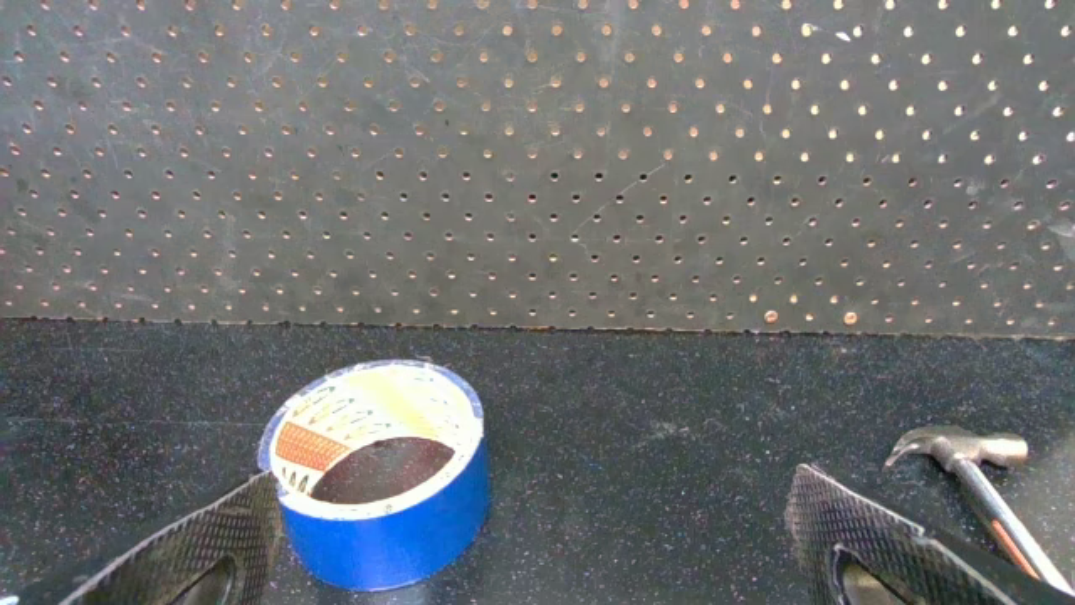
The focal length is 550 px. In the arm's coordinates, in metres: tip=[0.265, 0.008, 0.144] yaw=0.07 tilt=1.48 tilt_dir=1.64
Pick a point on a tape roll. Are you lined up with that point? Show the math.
Tape roll: pixel (378, 481)
Where the gripper would land if it went straight down: below the image
Error right in the image: about -0.079 m
Error up in the image: about 0.109 m
Image right, in the arm's axes = (cos(yaw), sin(yaw)) = (cos(0.07), sin(0.07)) = (0.998, 0.070)
Image up, in the arm's axes = (-sin(yaw), cos(yaw)) = (-0.070, 0.998)
Move = error right * image right + error up * image up = -0.079 * (0.998, 0.070) + 0.109 * (-0.070, 0.998) = (-0.086, 0.103) m
New position = tip + move = (0.265, 0.008) + (-0.086, 0.103) = (0.179, 0.111) m
Length of the move = sqrt((-0.086)^2 + 0.103^2) = 0.134 m
Lined up (within 0.02 m)? 0.134 >= 0.02, so no
